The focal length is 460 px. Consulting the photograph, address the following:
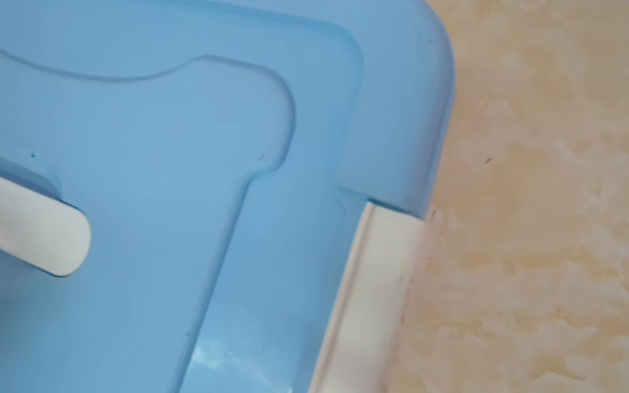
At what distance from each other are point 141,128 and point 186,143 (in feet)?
0.07

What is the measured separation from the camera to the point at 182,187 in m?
0.16

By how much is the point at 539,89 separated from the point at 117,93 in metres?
0.27

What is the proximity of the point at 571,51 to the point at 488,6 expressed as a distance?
6.0 centimetres

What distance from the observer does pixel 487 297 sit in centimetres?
29.9

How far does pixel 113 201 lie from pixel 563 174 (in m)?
0.27

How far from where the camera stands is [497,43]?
0.33m

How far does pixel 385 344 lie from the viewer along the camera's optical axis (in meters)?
0.14

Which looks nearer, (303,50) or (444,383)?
(303,50)

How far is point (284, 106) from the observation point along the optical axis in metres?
0.16

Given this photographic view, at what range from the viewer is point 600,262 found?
0.951 feet

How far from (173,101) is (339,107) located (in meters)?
0.06

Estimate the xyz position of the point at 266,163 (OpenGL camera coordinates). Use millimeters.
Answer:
(-17, 11, -155)

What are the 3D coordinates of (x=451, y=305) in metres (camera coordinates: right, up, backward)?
(0.082, -0.062, -0.302)

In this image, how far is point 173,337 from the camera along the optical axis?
0.493 feet

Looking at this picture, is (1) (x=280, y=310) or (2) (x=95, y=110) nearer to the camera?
(1) (x=280, y=310)

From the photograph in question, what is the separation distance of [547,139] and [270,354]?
24.3 cm

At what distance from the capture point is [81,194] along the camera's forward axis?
16.9cm

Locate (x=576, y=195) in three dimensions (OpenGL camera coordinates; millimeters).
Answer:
(155, 2, -299)

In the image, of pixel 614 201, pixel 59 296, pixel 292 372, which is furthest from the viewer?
pixel 614 201

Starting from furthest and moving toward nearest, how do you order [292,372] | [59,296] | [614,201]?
1. [614,201]
2. [59,296]
3. [292,372]

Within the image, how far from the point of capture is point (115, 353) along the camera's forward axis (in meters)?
0.15
